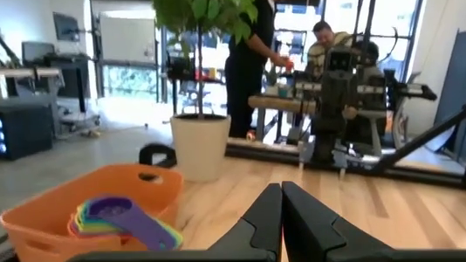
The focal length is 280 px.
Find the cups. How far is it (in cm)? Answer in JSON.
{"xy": [121, 221], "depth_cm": 33.3}
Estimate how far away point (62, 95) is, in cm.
453.7
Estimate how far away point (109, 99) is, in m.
5.01
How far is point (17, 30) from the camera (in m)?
4.14
